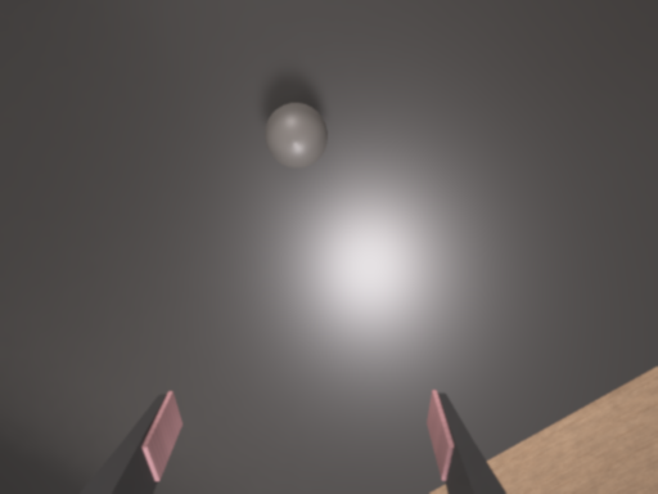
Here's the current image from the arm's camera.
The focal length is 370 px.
In camera coordinates, the ball @ (x=296, y=135) has a depth of thirty-one centimetres.
The direct distance between the ball @ (x=296, y=135) and pixel (x=135, y=256) works out to twenty-five centimetres.
Going straight from pixel (x=213, y=367) to pixel (x=320, y=167) covers thirty centimetres.
The camera sees pixel (x=306, y=176) at a depth of thirty-eight centimetres.
